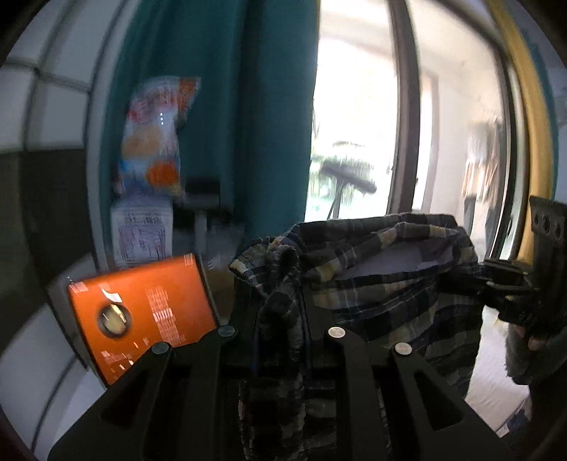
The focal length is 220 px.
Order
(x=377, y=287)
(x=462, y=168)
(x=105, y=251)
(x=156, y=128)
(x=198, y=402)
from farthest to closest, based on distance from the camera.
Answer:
(x=462, y=168) > (x=156, y=128) > (x=105, y=251) > (x=377, y=287) > (x=198, y=402)

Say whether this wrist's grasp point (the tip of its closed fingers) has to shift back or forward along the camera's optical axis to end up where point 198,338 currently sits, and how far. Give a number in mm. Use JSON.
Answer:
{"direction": "forward", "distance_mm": 191}

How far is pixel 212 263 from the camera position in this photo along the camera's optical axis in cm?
37.6

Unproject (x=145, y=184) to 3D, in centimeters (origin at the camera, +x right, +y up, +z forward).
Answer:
(-28.0, 10.4, 38.0)

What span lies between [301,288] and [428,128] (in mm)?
2631

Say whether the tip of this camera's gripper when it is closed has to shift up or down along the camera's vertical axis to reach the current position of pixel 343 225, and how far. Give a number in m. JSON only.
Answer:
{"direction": "up", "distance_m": 0.040}

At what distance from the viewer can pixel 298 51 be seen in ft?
1.057

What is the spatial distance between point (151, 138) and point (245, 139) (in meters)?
0.210

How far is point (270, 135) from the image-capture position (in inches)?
16.37

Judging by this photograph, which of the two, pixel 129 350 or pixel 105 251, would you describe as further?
pixel 105 251

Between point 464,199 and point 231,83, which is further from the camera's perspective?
point 464,199

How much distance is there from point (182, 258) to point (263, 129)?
29.7cm

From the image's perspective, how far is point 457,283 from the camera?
0.436ft

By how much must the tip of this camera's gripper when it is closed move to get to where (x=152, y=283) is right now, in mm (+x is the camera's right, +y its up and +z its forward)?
(-197, -40, 157)

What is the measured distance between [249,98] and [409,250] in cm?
44.6

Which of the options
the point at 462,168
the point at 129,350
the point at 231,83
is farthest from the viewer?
the point at 462,168

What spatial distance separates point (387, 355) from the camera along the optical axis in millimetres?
63

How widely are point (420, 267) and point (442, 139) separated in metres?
2.591

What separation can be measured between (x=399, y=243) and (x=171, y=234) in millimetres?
362

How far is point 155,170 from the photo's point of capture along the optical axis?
1.249ft

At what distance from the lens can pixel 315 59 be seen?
0.336 m

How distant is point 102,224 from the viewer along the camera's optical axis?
0.304m

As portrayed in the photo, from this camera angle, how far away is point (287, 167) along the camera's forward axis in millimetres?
448

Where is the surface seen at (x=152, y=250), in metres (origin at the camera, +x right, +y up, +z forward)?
(-0.235, -0.028, 0.347)

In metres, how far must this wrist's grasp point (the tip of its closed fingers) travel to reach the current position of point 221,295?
0.304

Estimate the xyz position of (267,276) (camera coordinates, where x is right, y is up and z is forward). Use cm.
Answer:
(-0.7, -2.0, 10.1)

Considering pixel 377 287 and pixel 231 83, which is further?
pixel 231 83
